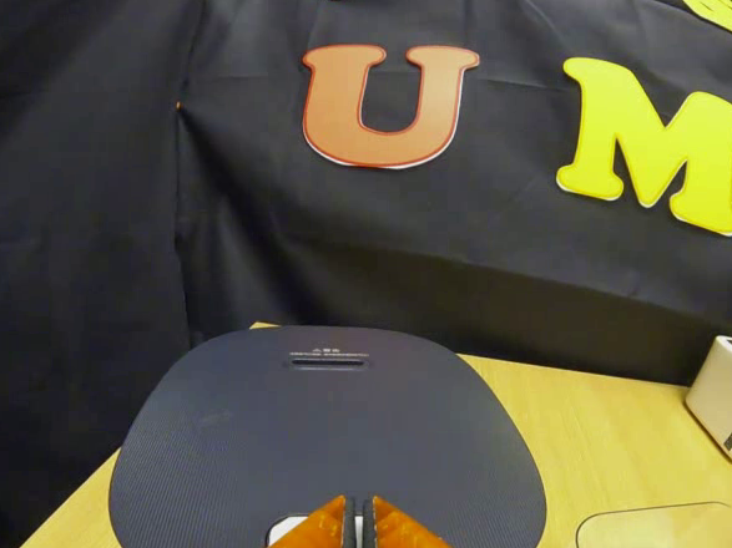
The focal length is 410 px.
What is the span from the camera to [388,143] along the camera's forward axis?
631 mm

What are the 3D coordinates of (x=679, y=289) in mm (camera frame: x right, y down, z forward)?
(500, -2, 490)

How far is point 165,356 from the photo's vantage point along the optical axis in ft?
2.452

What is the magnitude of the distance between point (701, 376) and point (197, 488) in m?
0.728

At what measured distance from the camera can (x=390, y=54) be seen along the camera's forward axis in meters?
0.605

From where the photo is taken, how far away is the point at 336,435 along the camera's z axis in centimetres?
16.7

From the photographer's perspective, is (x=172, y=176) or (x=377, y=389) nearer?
(x=377, y=389)

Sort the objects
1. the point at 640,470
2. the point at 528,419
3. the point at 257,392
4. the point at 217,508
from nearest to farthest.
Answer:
the point at 217,508 < the point at 257,392 < the point at 640,470 < the point at 528,419

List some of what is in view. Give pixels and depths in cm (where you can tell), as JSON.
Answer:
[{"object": "button", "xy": [284, 529]}, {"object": "wooden table", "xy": [592, 460], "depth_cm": 37.1}, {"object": "rice cooker", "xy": [326, 441], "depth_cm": 16.2}]

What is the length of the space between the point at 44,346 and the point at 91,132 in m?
0.466

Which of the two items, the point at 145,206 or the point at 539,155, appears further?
the point at 145,206

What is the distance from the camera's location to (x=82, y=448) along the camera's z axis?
612 mm

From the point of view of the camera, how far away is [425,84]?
0.597 meters

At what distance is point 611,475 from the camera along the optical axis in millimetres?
341

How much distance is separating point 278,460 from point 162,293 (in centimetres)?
69.4

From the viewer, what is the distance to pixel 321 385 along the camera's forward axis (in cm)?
20.4

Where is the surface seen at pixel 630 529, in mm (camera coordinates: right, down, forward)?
(275, 274, 249)

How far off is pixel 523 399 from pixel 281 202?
1.777 ft
